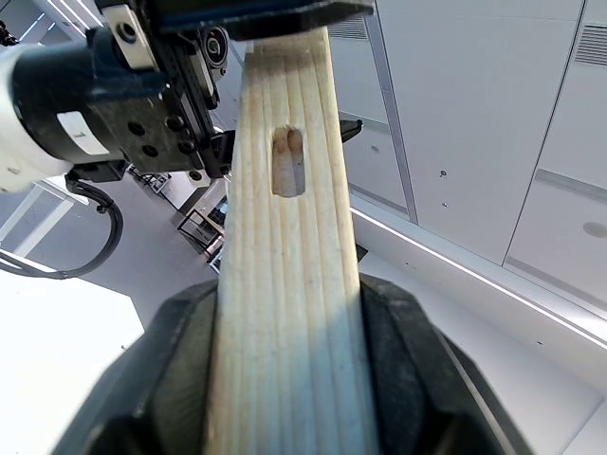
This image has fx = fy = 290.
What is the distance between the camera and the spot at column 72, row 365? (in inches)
roughly 19.7 inches
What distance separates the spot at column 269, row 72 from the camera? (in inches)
roughly 4.7 inches
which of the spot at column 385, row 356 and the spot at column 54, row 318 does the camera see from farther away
the spot at column 54, row 318
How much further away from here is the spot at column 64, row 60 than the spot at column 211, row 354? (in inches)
roughly 2.1 inches
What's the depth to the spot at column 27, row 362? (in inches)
roughly 17.4 inches
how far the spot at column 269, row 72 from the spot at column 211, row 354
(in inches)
roughly 4.3 inches
